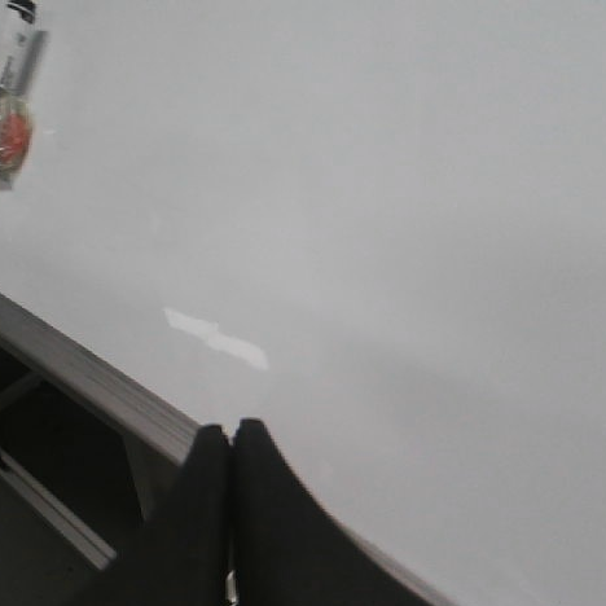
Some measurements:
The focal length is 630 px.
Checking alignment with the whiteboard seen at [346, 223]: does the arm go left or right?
Right.
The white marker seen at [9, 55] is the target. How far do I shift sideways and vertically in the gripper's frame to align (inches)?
Left 4.9 in and up 2.8 in.
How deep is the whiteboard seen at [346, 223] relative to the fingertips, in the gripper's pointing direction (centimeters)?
14.9 cm.
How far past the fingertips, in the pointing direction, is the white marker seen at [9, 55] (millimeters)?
292 mm.
